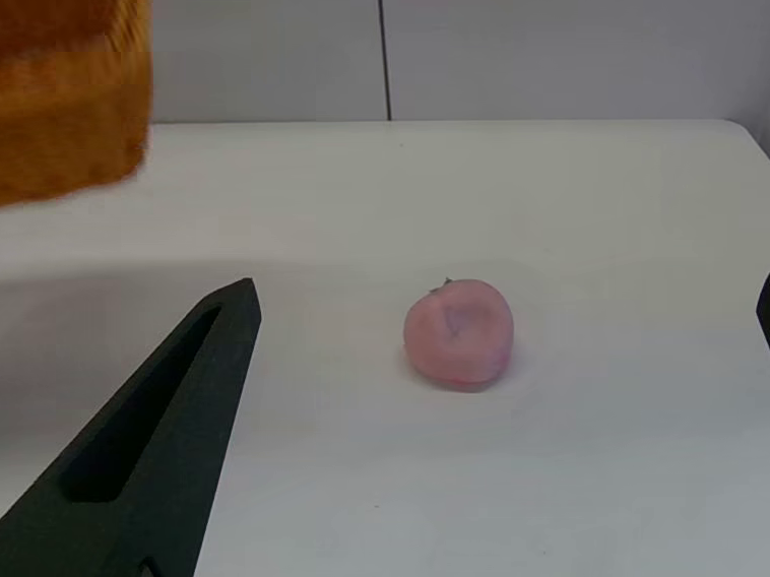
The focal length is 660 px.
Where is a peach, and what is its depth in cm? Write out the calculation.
Position in the image: (457, 318)
Edges: (403, 334), (513, 334)
Size in the image = 513 - 403 = 110 px
Real size ≈ 6.1 cm
Distance from the camera = focal length * real size / size in the image = 660 * 6.1 / 110 = 36.6 cm
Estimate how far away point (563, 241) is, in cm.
49.8
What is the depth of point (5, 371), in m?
0.399
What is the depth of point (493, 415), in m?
0.357
